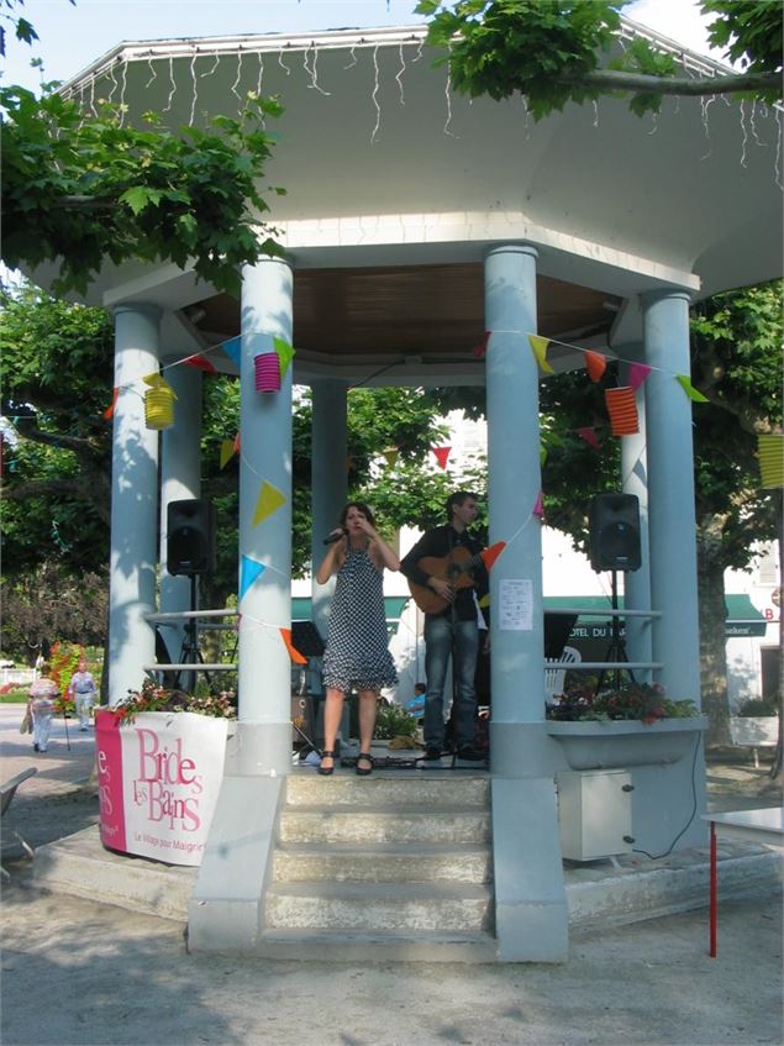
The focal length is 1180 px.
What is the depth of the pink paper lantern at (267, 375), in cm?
831.2
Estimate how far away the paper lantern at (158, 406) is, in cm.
925.0
